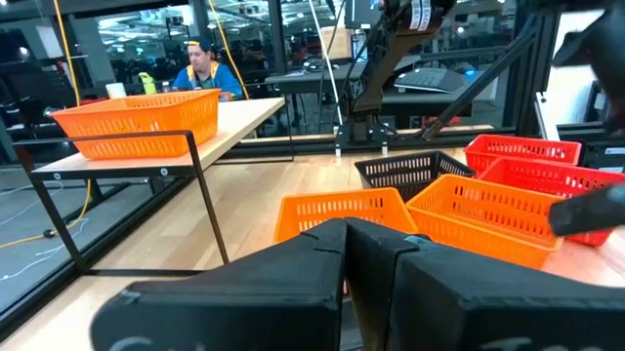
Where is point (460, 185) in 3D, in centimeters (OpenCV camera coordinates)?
(20.1, 1.0, 43.7)

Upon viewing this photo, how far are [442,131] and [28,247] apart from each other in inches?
101.17

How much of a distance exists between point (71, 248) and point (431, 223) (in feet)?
1.496

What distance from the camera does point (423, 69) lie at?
1.109m

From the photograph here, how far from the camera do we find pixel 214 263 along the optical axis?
0.413 m

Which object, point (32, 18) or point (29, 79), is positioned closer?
point (29, 79)

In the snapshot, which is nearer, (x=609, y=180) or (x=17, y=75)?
(x=609, y=180)

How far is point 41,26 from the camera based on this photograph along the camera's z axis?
107.71 inches

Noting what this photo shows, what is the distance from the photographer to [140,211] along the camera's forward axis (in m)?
0.556

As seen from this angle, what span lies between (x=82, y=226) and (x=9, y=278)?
466 mm

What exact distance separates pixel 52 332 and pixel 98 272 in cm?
10.1

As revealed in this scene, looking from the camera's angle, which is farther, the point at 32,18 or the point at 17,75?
the point at 32,18

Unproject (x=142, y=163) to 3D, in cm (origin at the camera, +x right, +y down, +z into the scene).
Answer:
(-19.2, -1.7, 34.9)

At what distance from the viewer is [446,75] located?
40.92 inches

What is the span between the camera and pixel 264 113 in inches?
22.02

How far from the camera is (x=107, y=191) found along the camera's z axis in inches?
105.15

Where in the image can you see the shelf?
(234, 116)

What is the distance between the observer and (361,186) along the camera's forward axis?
593mm
